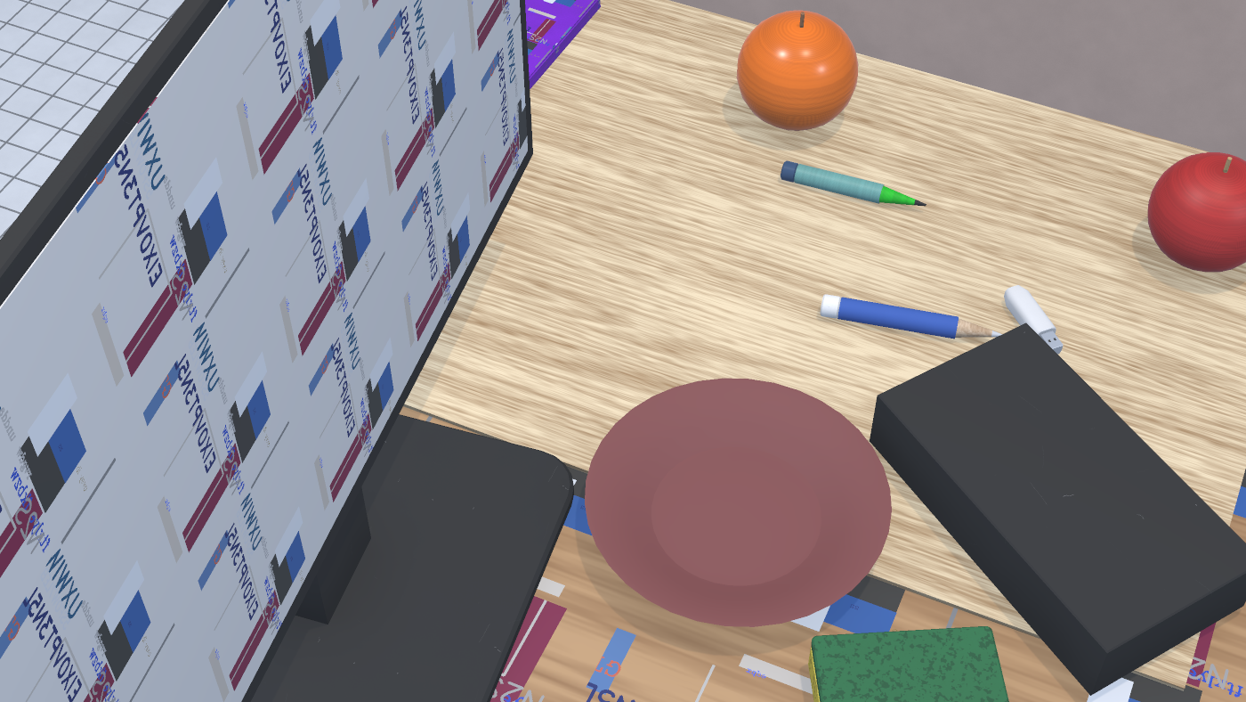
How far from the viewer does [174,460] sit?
64.4cm

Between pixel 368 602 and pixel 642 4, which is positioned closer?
pixel 368 602

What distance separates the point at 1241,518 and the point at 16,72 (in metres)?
1.921

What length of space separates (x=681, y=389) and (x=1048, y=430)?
19.7 cm

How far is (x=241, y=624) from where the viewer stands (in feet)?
2.441

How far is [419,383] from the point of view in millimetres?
995

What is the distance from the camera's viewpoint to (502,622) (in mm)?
884

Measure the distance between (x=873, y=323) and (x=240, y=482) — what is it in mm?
436

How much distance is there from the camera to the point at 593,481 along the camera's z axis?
92.5 centimetres

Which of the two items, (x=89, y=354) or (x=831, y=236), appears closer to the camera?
(x=89, y=354)

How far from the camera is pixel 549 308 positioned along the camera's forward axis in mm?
1032

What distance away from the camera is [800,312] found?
1031 millimetres

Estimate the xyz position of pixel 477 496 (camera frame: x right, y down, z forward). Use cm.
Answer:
(-7.7, 7.7, 93.4)

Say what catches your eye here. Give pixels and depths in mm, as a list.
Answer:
- box [1062, 505]: 889 mm
- plug [1031, 315]: 1012 mm

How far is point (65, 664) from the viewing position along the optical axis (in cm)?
59.8

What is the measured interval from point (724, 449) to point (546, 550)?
11.7 centimetres

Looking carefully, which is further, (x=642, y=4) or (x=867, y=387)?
(x=642, y=4)

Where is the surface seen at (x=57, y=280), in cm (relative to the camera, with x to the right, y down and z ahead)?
(-17.2, -2.1, 53.5)
